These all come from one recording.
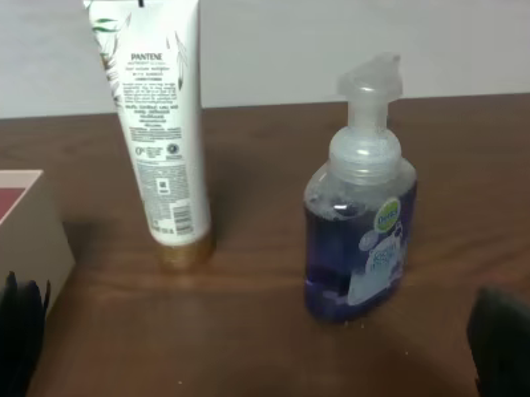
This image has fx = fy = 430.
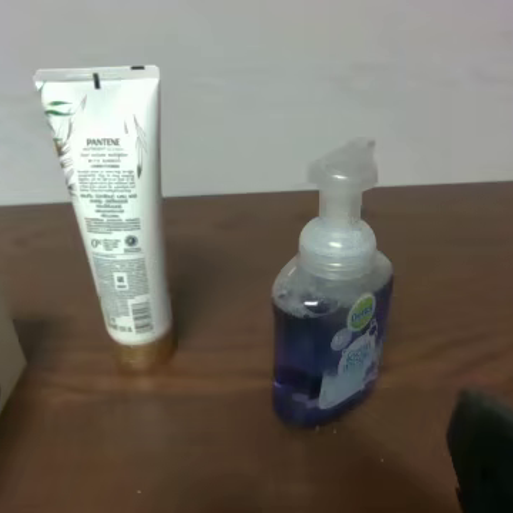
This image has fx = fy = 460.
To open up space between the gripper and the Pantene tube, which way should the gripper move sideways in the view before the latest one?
right

